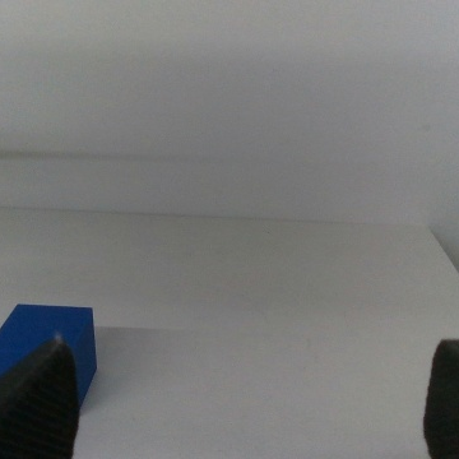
How much more forward travel do the fingers need to be level with the blue cube at pixel <36, 323>?
22.6 cm ahead.

Please say whether the blue cube at pixel <36, 323> lies to the right of the robot's hand.
no

